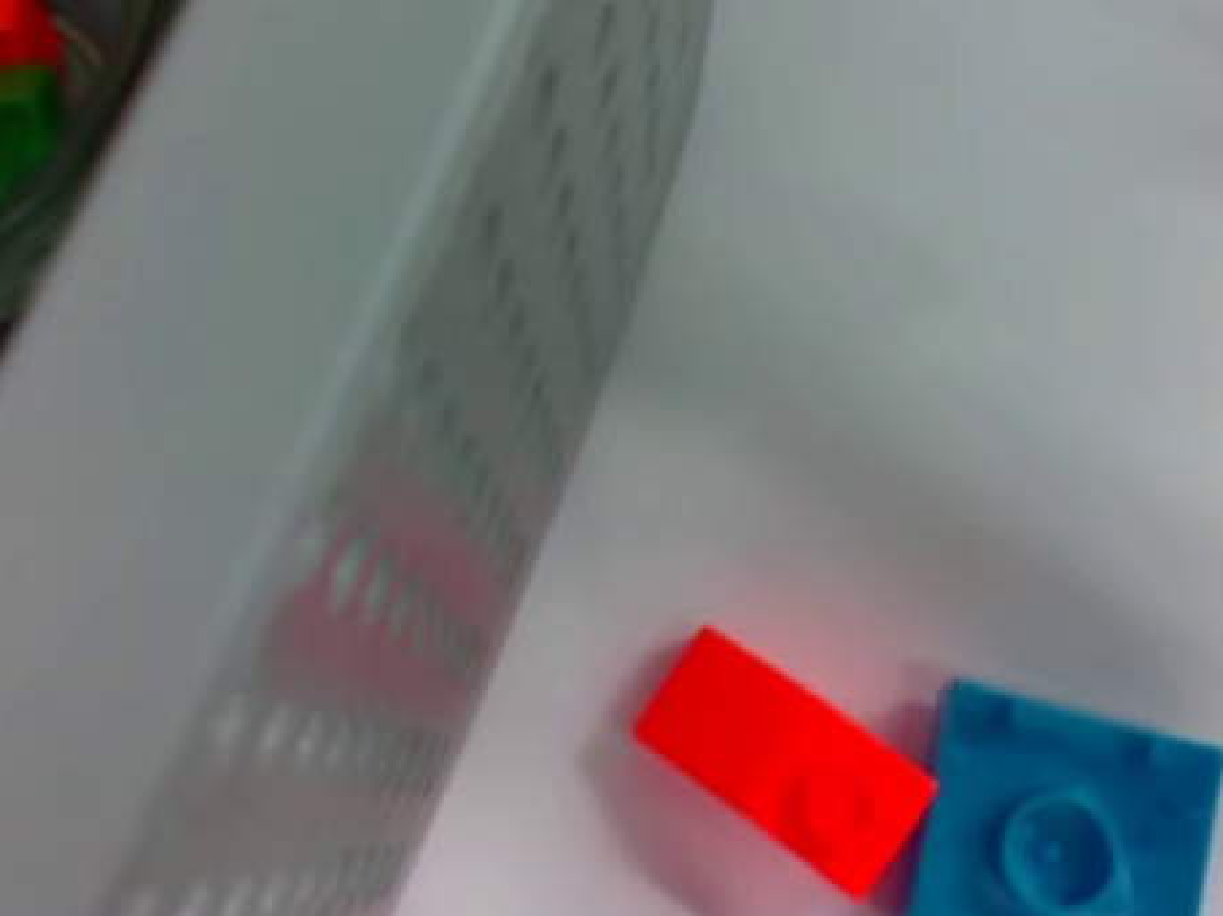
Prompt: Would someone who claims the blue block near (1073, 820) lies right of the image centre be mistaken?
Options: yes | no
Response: no

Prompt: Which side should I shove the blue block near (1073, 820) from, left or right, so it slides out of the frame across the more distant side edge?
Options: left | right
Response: right

